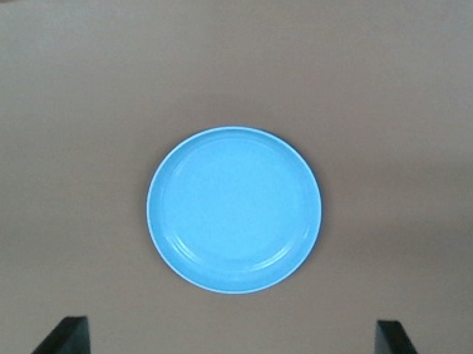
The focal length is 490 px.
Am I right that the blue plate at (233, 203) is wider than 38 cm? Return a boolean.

false

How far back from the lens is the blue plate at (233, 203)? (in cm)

about 57 cm

